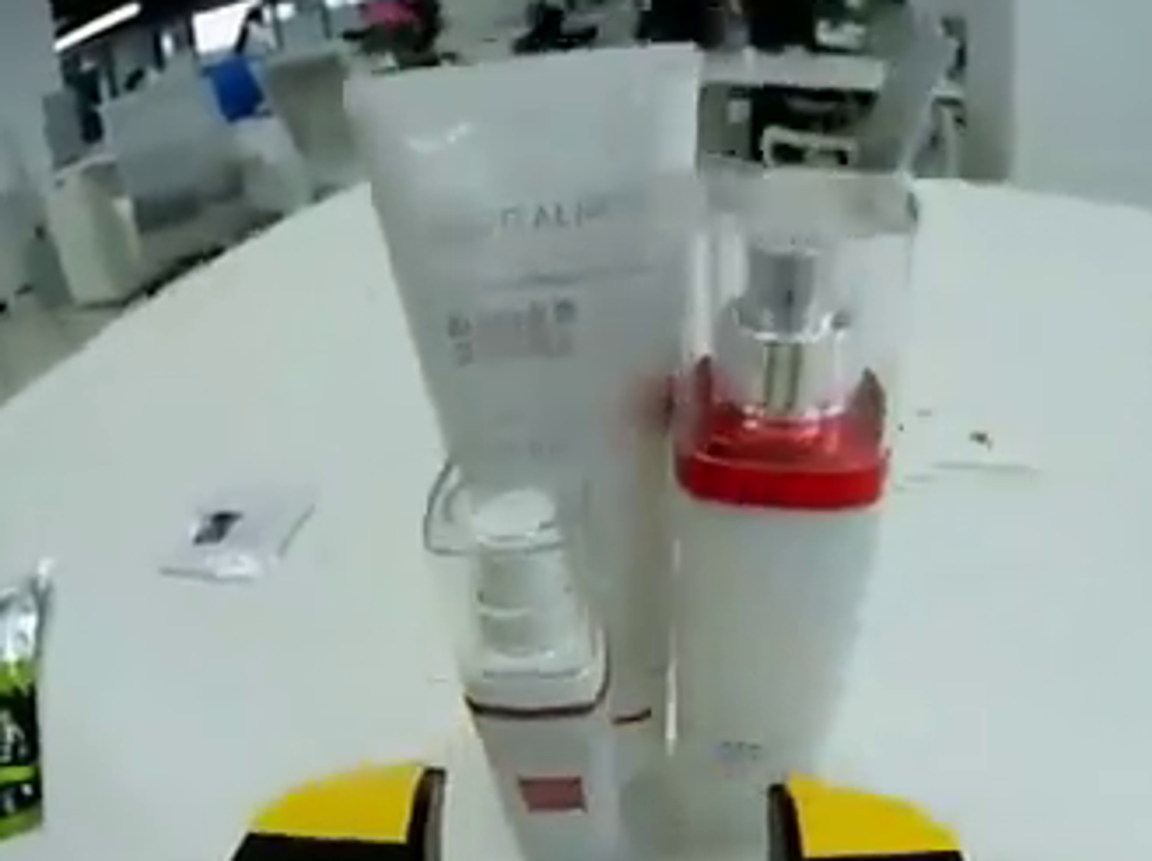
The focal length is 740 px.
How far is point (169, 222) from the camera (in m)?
2.170
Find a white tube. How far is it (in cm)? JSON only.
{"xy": [533, 176], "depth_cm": 11.3}
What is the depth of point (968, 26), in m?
2.144
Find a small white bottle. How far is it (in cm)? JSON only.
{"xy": [533, 666], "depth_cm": 12.9}
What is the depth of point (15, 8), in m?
2.858
